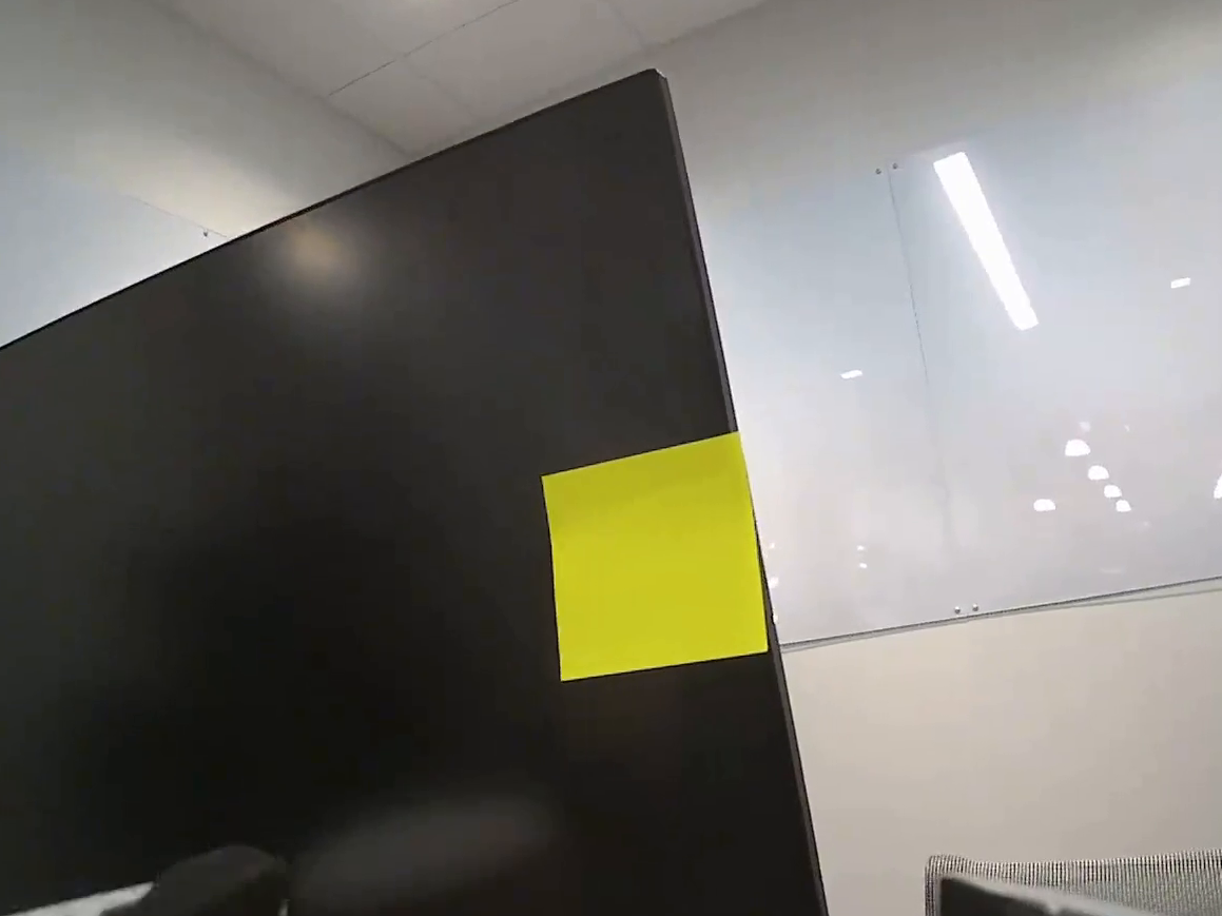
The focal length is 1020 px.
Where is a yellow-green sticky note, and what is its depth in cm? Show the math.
Location: (657, 581)
Opposite edges: (637, 455), (667, 666)
Apparent size = √((667 − 637)² + (666 − 455)²) = 213 px
Physical size ≈ 7.5 cm
Depth = focal length × physical size / apparent size = 1020 × 7.5 / 213 = 35.9 cm
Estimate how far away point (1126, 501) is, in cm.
238.0
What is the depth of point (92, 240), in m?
2.265
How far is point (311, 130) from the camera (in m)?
3.056
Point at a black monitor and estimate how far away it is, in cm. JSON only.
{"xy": [188, 573], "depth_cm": 44.3}
